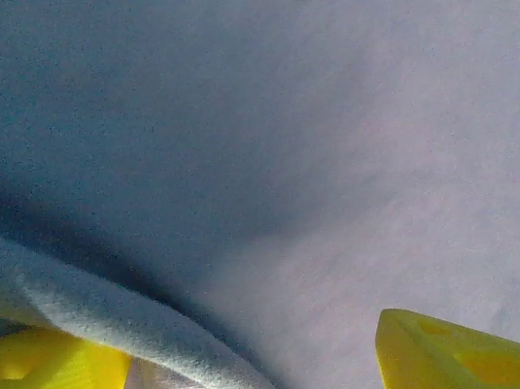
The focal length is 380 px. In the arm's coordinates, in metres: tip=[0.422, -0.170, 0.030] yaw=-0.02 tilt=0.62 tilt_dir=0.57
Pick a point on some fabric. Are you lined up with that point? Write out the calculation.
Fabric: pixel (210, 160)
Spot straight below the gripper: (225, 303)
Error right in the picture ≈ -0.004 m
Error up in the picture ≈ 0.040 m
Picture right, in the arm's axes = (cos(yaw), sin(yaw)) = (cos(-0.02), sin(-0.02)) = (1.000, -0.020)
Picture up, in the arm's axes = (-sin(yaw), cos(yaw)) = (0.020, 1.000)
Move = error right × picture right + error up × picture up = -0.004 × (1.000, -0.020) + 0.040 × (0.020, 1.000) = (-0.003, 0.040) m
New position = tip + move = (0.422, -0.170) + (-0.003, 0.040) = (0.419, -0.130) m
Distance to move = √((-0.003)² + 0.040²) = 0.040 m
Lined up (within 0.02 m)? 0.040 ≥ 0.02, so no
